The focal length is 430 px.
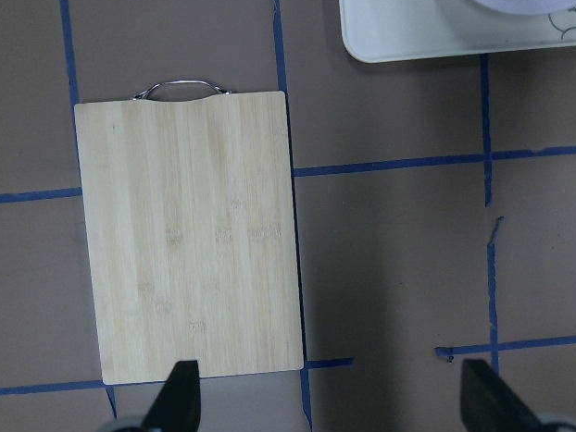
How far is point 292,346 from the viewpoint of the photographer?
0.520 m

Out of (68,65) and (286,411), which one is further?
(286,411)

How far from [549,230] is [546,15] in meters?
0.256

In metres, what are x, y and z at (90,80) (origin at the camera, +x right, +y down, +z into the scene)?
(-0.228, -0.157, 0.496)

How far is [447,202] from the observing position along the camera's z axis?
1.685ft

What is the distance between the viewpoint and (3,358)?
0.524 m

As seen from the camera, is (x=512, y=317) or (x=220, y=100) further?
(x=512, y=317)

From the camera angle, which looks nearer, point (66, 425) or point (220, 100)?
point (220, 100)

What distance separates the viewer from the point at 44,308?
1.703ft

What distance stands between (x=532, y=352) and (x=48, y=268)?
1.984 ft

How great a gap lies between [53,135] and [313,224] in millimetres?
321

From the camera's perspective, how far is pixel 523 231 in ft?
1.700

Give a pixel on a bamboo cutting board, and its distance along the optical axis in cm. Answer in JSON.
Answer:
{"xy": [188, 234], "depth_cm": 50.8}

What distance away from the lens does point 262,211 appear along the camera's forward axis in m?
0.507

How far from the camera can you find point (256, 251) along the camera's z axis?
1.676 feet

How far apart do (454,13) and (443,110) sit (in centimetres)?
11.2

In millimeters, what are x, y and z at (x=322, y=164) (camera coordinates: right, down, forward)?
(42, -62, 510)

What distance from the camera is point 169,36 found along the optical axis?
493 mm
